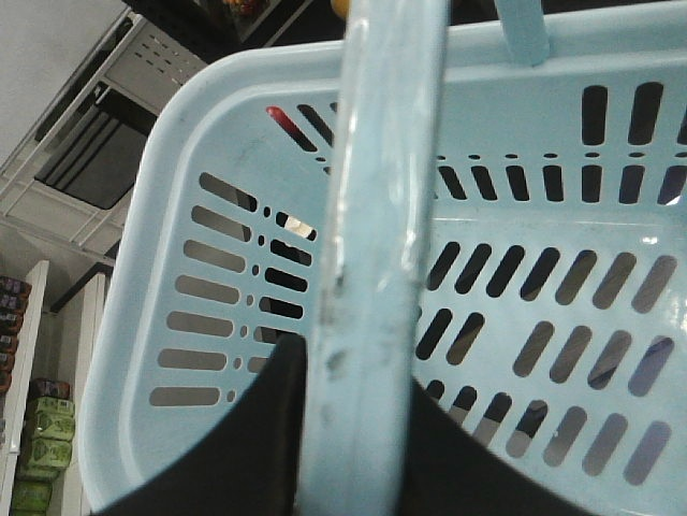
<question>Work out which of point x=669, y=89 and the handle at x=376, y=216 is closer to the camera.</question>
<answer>the handle at x=376, y=216</answer>
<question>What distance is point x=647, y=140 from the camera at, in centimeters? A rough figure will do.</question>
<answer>22 centimeters</answer>
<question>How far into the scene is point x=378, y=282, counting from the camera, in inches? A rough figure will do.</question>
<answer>3 inches</answer>
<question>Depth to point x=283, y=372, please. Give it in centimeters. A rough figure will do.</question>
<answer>10 centimeters</answer>
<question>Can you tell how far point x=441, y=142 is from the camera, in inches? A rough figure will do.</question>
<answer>10 inches</answer>
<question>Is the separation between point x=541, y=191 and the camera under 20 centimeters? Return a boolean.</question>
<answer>false</answer>
